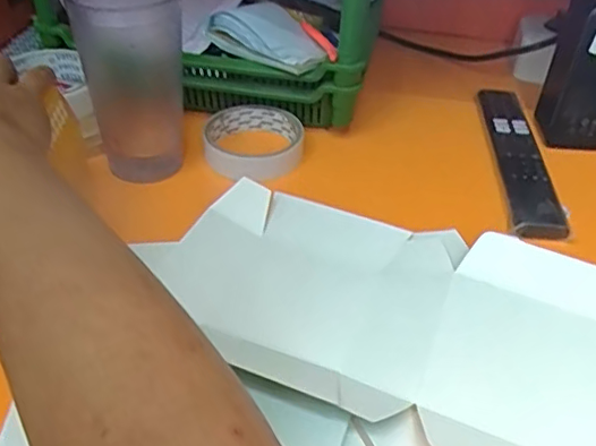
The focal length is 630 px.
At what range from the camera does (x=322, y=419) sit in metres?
0.337

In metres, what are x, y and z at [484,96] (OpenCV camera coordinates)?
(0.178, -0.121, 0.603)

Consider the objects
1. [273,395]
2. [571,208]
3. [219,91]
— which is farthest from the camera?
[219,91]

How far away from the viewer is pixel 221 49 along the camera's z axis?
0.569 meters

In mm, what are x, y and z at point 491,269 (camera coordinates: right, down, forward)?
(127, 31, 415)

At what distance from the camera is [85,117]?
0.505m

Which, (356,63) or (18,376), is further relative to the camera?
(356,63)

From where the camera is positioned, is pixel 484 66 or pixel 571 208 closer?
pixel 571 208

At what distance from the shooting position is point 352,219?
0.467 metres

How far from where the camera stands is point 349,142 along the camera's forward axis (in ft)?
1.916

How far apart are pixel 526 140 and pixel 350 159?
159 mm

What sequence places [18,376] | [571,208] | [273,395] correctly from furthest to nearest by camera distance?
[571,208], [273,395], [18,376]

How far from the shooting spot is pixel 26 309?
0.769 feet

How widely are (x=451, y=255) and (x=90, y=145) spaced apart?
0.983 feet

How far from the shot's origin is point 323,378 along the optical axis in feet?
1.158

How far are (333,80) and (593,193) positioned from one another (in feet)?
0.764

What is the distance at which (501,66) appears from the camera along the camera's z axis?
0.697 meters

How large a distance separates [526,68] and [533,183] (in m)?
0.225

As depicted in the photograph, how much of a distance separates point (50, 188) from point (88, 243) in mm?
50

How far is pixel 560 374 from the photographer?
0.366 metres

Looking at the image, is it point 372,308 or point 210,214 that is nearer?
point 372,308

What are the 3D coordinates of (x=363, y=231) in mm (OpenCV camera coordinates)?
(47, 6, 454)

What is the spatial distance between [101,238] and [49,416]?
7.6 cm
